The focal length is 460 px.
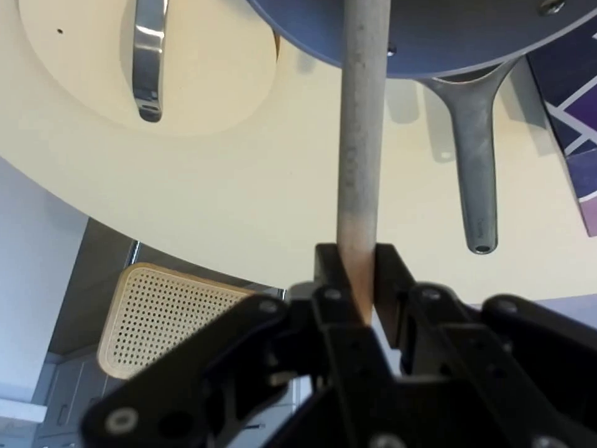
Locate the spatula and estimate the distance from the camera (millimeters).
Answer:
(364, 137), 146 millimeters

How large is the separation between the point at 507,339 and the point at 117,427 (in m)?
0.093

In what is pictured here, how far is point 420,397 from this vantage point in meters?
0.092

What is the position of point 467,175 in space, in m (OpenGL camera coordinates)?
(0.115, 0.033, -0.321)

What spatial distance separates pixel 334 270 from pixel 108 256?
96.12 inches

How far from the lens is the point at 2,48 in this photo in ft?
1.270

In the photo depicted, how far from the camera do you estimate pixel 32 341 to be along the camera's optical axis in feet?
3.882

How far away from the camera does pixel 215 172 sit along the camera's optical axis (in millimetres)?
522

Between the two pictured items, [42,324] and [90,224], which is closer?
[42,324]

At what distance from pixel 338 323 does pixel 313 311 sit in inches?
0.48

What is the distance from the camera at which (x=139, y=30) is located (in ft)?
1.100

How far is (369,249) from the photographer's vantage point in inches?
6.17

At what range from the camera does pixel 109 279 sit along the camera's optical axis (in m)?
2.597

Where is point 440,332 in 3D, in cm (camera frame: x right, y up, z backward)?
(3.2, -2.4, -10.5)

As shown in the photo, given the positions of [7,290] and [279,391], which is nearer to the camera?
[279,391]

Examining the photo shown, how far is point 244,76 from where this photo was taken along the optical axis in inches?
15.48

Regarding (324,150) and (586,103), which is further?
(324,150)

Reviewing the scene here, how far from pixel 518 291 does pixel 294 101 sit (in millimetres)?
551
